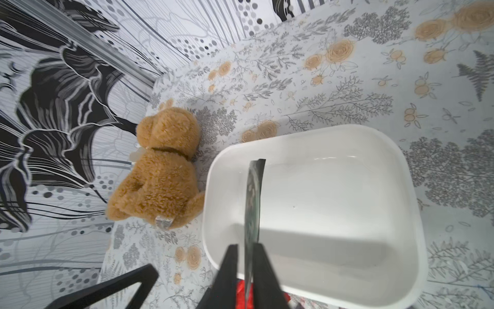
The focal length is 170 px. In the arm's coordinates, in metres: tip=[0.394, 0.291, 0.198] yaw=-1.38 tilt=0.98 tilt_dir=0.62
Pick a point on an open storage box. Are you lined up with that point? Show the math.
Open storage box: at (334, 203)
Where the gripper would land if lowered vertically: (313, 240)
Error right in the picture ≈ 0.032 m
Error up in the picture ≈ 0.042 m
Picture right, in the arm's axes = (cos(yaw), sin(yaw)) = (cos(-1.38), sin(-1.38)) = (0.190, -0.982)
Picture up, in the arm's axes = (-sin(yaw), cos(yaw)) = (0.982, 0.190)
Move = error right * picture right + error up * picture up = 0.032 * (0.190, -0.982) + 0.042 * (0.982, 0.190) = (0.047, -0.023) m
Target = tip + move = (0.394, 0.291) + (0.047, -0.023) = (0.441, 0.268) m
Length of the move = sqrt(0.047^2 + (-0.023)^2) = 0.052 m
Lined up (within 0.02 m)? 0.052 >= 0.02, so no
